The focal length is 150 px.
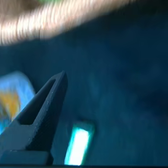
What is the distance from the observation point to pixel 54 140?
0.256 metres

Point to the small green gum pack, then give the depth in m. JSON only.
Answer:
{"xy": [77, 145], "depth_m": 0.226}

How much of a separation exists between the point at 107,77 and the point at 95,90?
0.084ft

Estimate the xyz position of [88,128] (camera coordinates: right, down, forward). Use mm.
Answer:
(8, 64, 221)

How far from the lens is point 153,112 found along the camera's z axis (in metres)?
0.192

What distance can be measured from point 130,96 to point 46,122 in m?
0.127

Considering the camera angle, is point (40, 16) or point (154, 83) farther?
point (154, 83)

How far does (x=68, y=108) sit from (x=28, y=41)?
0.335 feet

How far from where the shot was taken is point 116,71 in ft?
0.602

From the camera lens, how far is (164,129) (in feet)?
0.642

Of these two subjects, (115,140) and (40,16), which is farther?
(115,140)

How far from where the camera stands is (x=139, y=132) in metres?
0.209

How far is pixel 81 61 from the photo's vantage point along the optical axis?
0.629 ft

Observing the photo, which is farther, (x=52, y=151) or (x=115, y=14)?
(x=52, y=151)

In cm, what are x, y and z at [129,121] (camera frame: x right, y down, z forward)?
(6.4, 5.3, 20.7)

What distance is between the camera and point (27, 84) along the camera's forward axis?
223 mm

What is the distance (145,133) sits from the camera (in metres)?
0.207

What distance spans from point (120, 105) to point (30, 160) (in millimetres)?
152
